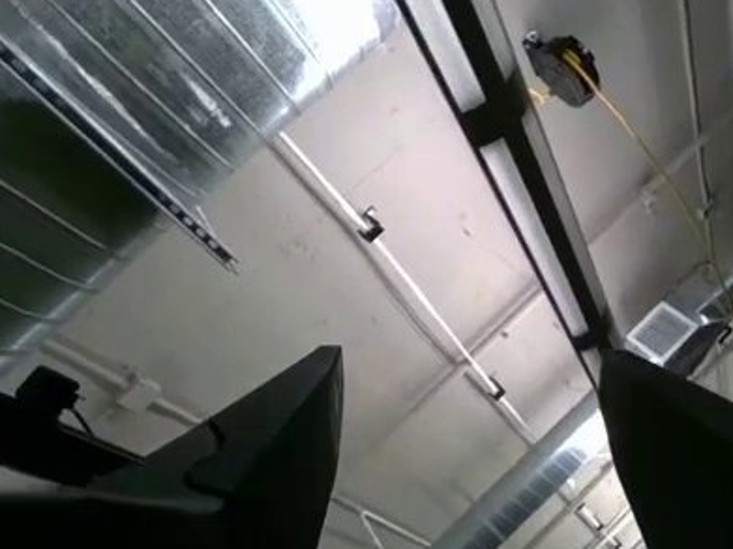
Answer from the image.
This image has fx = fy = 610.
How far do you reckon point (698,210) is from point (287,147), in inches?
108 in
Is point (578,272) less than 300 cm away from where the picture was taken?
Yes
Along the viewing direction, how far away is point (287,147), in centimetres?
229 cm
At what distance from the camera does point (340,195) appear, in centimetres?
249 cm
